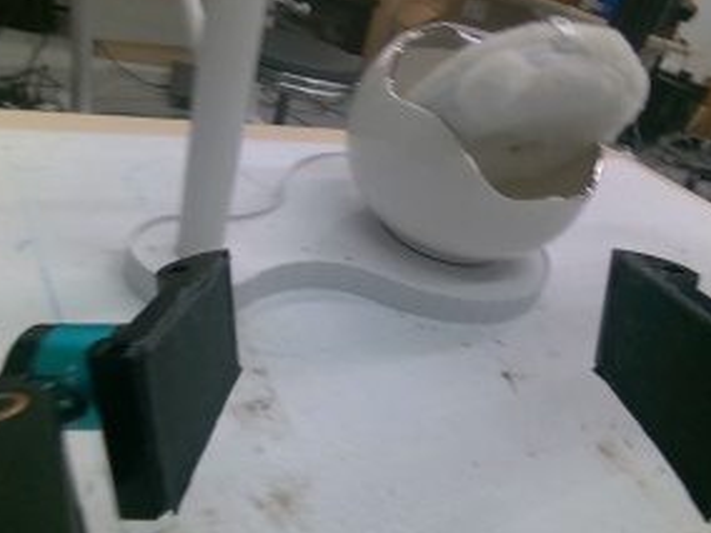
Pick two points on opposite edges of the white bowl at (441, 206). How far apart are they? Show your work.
True size ≈ 12.2 cm
Edge pixels: (370, 69), (547, 238)
Size in the image = sqrt((547 - 370)^2 + (238 - 69)^2) = 245 px
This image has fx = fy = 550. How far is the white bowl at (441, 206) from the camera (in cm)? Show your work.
Distance = focal length * true size / size in the image = 550 * 12.2 / 245 = 27.4 cm
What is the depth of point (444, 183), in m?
0.25
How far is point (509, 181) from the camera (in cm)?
28.8
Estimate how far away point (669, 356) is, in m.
0.09
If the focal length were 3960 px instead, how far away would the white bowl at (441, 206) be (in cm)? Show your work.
Distance = focal length * true size / size in the image = 3960 * 12.2 / 245 = 197.2 cm
